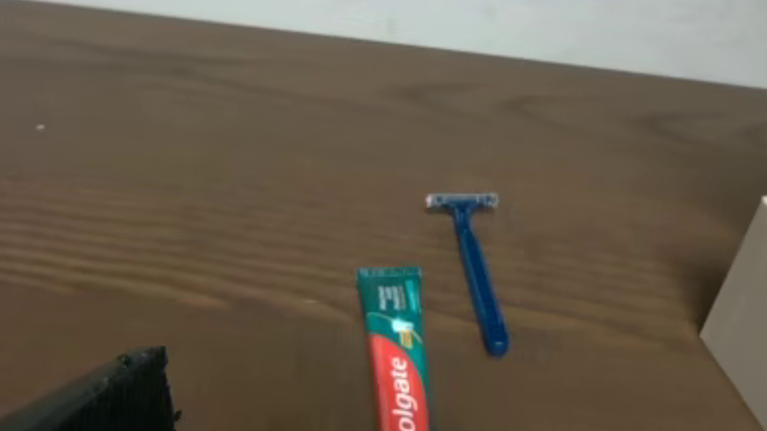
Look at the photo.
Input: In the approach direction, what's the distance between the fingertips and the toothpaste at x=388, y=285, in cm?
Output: 19.2 cm
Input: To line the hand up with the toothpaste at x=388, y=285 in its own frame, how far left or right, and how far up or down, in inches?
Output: left by 1.5 in, then down by 5.2 in
